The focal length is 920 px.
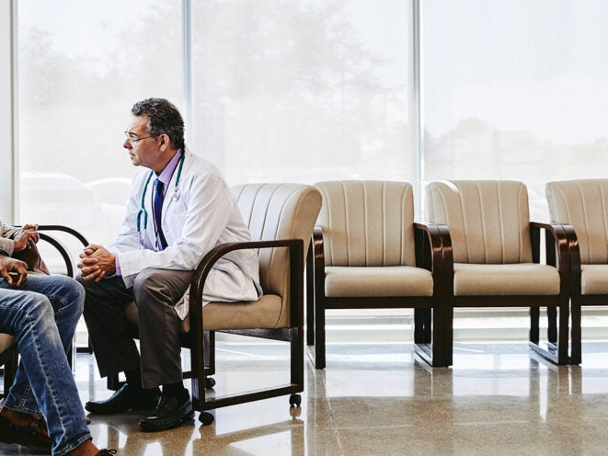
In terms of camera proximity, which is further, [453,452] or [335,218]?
[335,218]

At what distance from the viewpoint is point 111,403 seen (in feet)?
12.3

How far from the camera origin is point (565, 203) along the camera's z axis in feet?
17.1

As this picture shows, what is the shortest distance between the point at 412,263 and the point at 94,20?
8.09 ft

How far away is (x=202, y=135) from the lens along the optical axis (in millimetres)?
5711

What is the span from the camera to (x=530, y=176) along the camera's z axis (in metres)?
5.83

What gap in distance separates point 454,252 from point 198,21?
7.03ft

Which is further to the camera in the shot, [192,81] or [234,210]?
[192,81]

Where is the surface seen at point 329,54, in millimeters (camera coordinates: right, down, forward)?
(161, -1087, 5756)

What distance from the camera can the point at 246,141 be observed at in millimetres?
5714

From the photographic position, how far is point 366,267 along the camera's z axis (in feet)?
16.4

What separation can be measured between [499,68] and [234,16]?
1707 mm

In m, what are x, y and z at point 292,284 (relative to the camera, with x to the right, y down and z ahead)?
(-0.05, 0.23, 3.76)

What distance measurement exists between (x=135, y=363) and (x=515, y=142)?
10.2 feet

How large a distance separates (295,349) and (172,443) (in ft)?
2.47

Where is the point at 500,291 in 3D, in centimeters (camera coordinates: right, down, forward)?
(99, 32, 461)

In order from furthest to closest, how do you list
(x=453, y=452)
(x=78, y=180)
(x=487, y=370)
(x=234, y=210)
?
1. (x=78, y=180)
2. (x=487, y=370)
3. (x=234, y=210)
4. (x=453, y=452)

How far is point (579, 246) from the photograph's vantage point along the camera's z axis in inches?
200

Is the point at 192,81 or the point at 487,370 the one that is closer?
the point at 487,370

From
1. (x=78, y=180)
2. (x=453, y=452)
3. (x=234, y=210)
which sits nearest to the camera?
(x=453, y=452)

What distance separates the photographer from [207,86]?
224 inches

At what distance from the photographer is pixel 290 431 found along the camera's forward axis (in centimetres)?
344

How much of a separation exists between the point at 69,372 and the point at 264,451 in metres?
0.77
